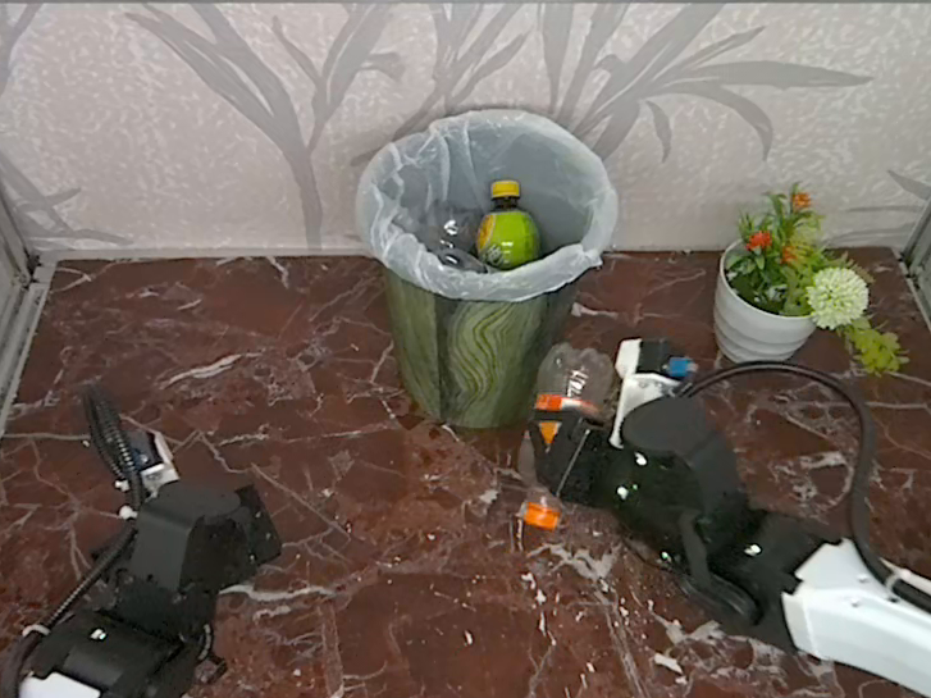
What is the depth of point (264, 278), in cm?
121.6
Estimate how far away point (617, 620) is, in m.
0.922
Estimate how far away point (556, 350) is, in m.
0.829
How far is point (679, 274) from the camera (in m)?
1.221
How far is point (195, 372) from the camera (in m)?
1.120
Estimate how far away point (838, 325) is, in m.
0.995
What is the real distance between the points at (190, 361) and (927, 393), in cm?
86.7
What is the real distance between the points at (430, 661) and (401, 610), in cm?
5.8
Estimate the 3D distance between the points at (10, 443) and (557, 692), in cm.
65.6
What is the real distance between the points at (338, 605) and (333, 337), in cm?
34.6
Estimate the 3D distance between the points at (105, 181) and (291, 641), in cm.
62.2
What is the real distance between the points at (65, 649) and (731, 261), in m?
0.789
